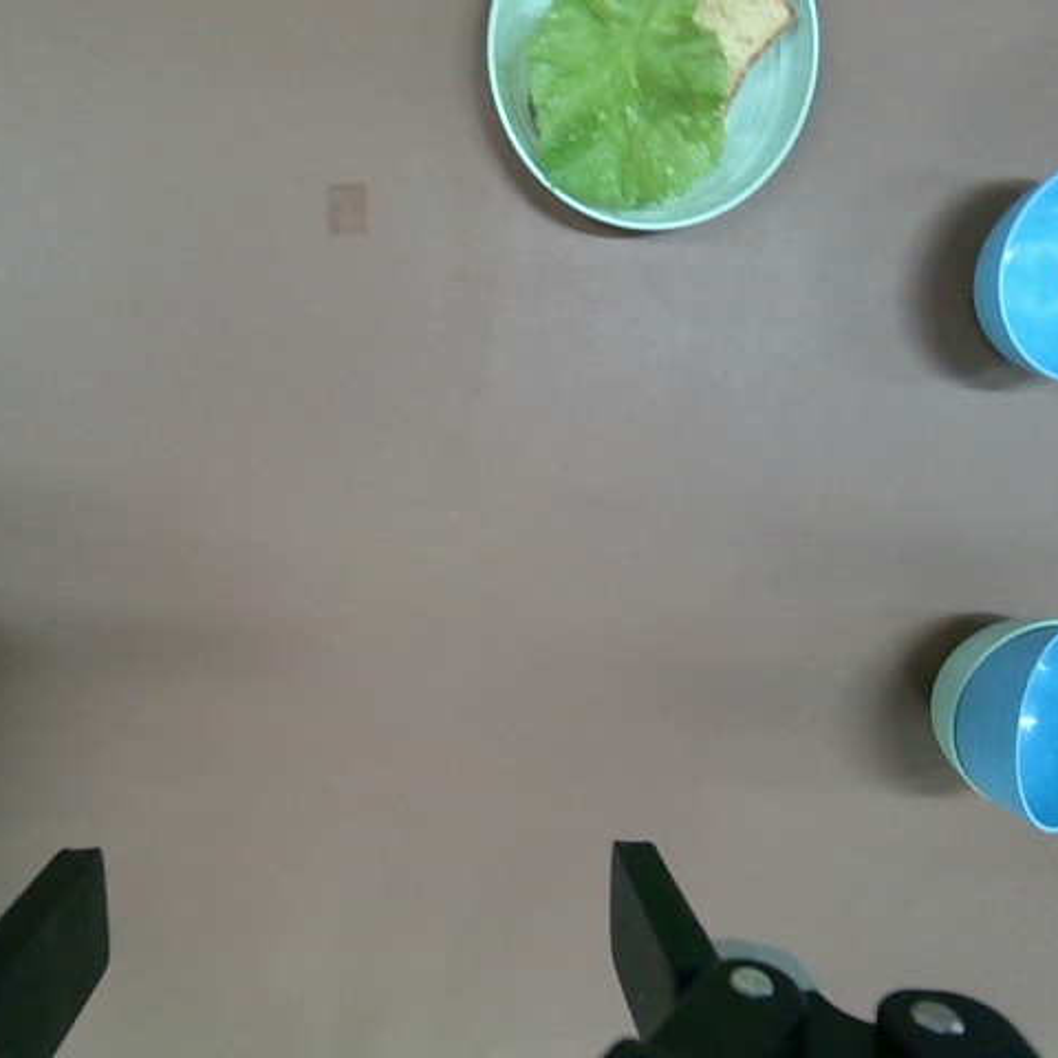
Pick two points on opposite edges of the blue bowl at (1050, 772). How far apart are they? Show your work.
Physical span: about 12.8 cm
Opposite edges: (1034, 631), (1034, 825)
Span in the image = 825 - 631 = 194 px
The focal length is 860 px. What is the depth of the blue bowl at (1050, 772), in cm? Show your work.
Distance = focal length * physical span / span in the image = 860 * 12.8 / 194 = 56.7 cm
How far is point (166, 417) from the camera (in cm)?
53.4
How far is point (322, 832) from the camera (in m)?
0.600
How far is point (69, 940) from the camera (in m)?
0.134
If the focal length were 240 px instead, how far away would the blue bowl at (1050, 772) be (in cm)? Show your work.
Distance = focal length * physical span / span in the image = 240 * 12.8 / 194 = 15.8 cm
